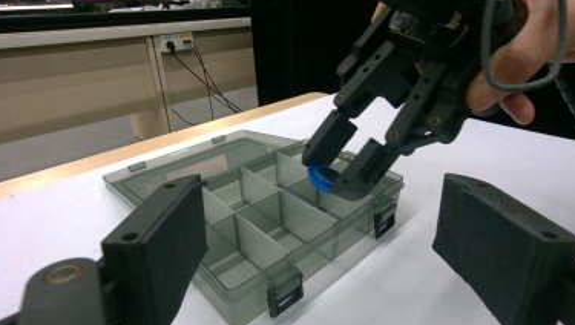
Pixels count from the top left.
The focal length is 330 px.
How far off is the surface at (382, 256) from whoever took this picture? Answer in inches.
Roughly 10.8 in
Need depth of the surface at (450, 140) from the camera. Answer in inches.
Roughly 6.7 in
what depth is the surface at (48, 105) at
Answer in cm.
Roughly 114.6 cm
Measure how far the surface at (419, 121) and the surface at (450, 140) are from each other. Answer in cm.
Roughly 1.8 cm
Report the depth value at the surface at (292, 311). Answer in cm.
Roughly 23.0 cm
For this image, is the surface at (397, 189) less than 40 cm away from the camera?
Yes
